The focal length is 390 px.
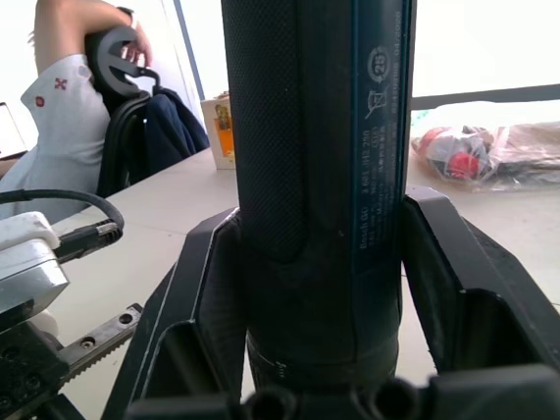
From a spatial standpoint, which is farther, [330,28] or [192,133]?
[192,133]

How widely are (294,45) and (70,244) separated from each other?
10.0 cm

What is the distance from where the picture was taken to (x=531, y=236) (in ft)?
1.175

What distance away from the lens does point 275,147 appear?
7.0 cm

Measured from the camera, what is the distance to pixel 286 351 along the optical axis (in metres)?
0.084

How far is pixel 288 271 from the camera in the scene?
7.8cm

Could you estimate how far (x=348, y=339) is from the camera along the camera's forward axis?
3.17 inches

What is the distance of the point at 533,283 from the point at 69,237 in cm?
12.5

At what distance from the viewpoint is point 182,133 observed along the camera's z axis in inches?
37.02

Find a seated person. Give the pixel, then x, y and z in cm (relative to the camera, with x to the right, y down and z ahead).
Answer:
(65,123), at (-46.2, -18.7, 80.2)

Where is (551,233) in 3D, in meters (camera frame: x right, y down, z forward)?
(0.258, 0.022, 0.359)

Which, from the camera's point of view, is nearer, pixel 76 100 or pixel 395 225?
pixel 395 225

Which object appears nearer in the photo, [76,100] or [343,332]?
[343,332]

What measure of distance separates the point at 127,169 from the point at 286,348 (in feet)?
2.895

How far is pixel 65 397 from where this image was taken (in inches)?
5.37

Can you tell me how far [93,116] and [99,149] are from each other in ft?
0.243

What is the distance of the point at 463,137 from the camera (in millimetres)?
472

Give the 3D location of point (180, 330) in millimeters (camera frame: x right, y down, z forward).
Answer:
(-16, 19, 61)
